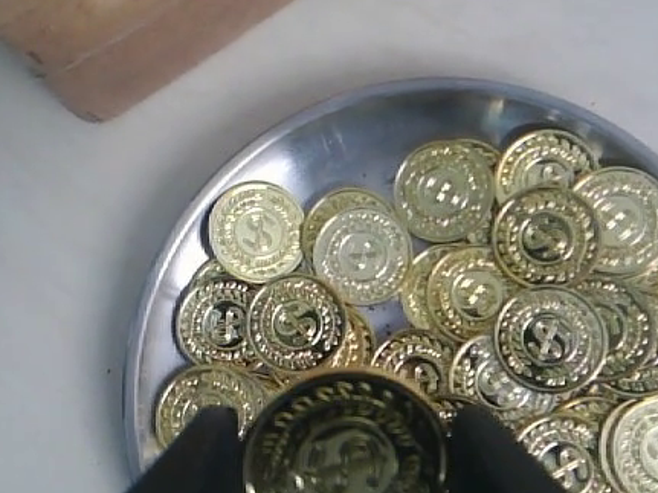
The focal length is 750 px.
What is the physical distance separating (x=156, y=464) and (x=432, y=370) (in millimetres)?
165

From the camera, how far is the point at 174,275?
10.19 inches

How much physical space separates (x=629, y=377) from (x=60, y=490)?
194mm

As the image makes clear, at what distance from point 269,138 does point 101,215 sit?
0.07 metres

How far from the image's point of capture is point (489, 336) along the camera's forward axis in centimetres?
24.7

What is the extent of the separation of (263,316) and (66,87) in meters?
0.10

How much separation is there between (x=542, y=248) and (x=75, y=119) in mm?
175

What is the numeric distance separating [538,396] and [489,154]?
81 millimetres

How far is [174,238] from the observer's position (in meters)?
0.26

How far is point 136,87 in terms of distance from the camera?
26.7 cm

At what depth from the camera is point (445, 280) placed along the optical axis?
0.25m

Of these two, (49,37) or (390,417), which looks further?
(49,37)

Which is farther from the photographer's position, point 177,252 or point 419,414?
point 177,252

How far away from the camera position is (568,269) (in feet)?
0.80

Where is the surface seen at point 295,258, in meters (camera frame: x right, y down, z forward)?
(-0.012, 0.004, 0.259)

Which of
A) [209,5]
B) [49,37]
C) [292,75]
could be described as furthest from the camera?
[292,75]

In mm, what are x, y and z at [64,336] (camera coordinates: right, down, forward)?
(-94, 32, 271)

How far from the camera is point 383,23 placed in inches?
10.87

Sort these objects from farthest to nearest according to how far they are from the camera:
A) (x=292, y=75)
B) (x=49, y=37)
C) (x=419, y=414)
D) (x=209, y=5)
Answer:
(x=292, y=75) > (x=209, y=5) > (x=49, y=37) > (x=419, y=414)

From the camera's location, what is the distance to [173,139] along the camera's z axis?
27.8cm

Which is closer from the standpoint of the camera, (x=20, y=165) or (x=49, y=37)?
(x=49, y=37)

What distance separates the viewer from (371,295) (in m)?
0.26

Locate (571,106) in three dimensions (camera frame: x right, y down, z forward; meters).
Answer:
(0.080, -0.046, 0.247)
